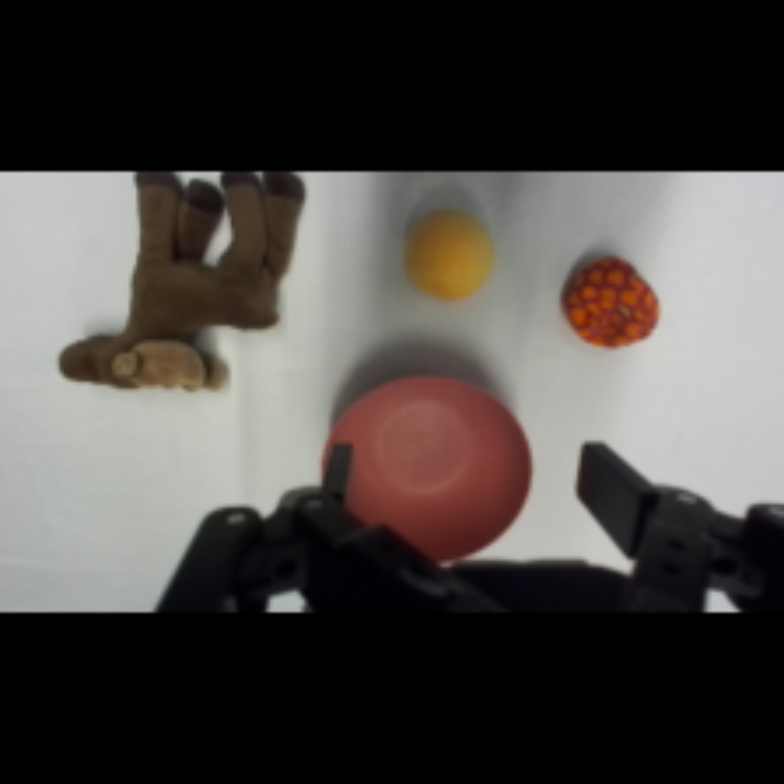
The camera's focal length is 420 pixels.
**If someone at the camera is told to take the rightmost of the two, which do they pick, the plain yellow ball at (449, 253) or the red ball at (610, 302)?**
the red ball

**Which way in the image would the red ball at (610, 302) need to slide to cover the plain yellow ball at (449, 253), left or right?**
left

